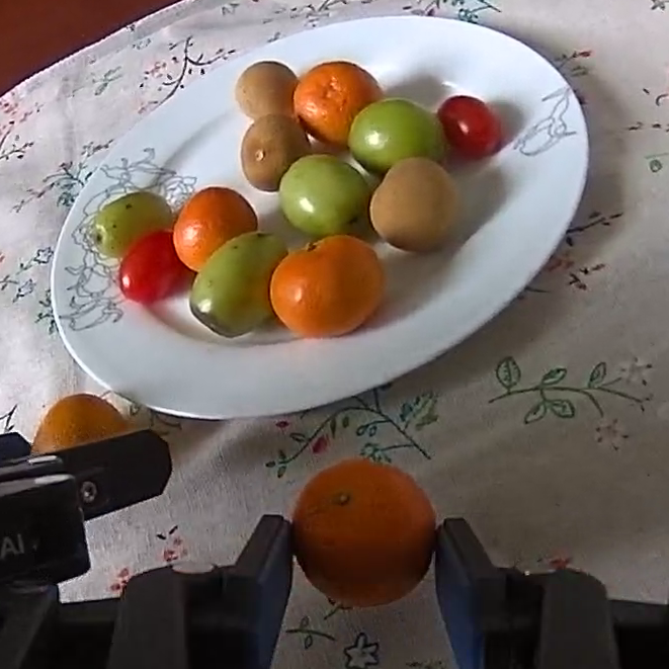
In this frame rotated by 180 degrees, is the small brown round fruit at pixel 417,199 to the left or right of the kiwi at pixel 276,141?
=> left
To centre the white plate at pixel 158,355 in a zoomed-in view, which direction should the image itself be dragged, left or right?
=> right
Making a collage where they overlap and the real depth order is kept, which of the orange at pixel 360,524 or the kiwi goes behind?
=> the kiwi
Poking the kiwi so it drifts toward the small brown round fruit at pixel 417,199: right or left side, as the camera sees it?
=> left
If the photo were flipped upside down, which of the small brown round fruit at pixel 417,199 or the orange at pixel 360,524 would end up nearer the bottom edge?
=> the small brown round fruit
